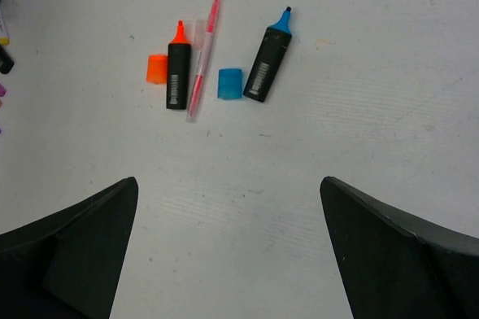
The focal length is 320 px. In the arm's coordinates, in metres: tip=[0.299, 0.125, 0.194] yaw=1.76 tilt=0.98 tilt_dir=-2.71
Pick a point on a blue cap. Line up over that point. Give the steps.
Blue cap: pixel (229, 76)
Spot straight below the gripper: (293, 157)
Offset right in the image: about -0.062 m
Offset up in the image: about 0.083 m
Image right, in the arm's axes = (cos(yaw), sin(yaw)) = (cos(1.76), sin(1.76)) = (-0.188, 0.982)
Image up, in the arm's axes = (-sin(yaw), cos(yaw)) = (-0.982, -0.188)
Move = offset right * image right + offset up * image up = -0.062 * (-0.188, 0.982) + 0.083 * (-0.982, -0.188) = (-0.070, -0.076) m
New position = tip + move = (0.299, 0.125) + (-0.070, -0.076) = (0.229, 0.049) m
Distance to move = sqrt((-0.070)^2 + (-0.076)^2) = 0.103 m
Already lined up (within 0.02 m)? 0.103 >= 0.02, so no
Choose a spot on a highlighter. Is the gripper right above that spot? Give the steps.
Highlighter: pixel (179, 48)
Spot straight below the gripper: (293, 157)
Offset right in the image: about -0.120 m
Offset up in the image: about 0.119 m
Image right, in the arm's axes = (cos(yaw), sin(yaw)) = (cos(1.76), sin(1.76)) = (-0.188, 0.982)
Image up, in the arm's axes = (-sin(yaw), cos(yaw)) = (-0.982, -0.188)
Move = offset right * image right + offset up * image up = -0.120 * (-0.188, 0.982) + 0.119 * (-0.982, -0.188) = (-0.094, -0.140) m
New position = tip + move = (0.299, 0.125) + (-0.094, -0.140) = (0.205, -0.015) m
Distance to move = sqrt((-0.094)^2 + (-0.140)^2) = 0.169 m
Lined up (within 0.02 m)? 0.169 >= 0.02, so no
